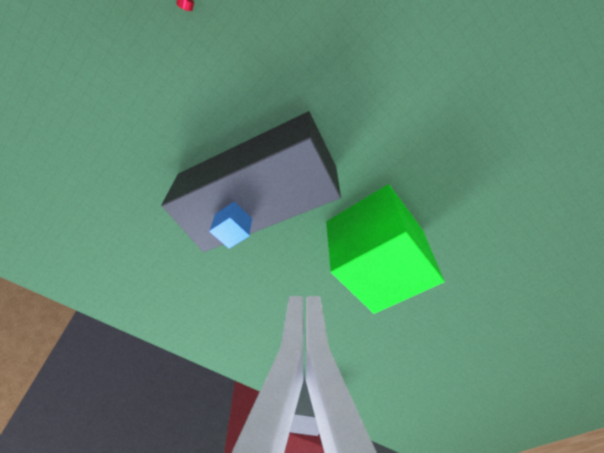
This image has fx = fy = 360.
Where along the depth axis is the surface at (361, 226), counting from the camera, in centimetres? 27.2 centimetres
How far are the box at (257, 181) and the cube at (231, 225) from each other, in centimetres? 3.3 centimetres
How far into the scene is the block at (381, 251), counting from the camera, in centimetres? 24.8 centimetres
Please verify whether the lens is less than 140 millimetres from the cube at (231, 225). no
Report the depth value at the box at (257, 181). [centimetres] 23.3 centimetres
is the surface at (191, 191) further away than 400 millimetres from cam no
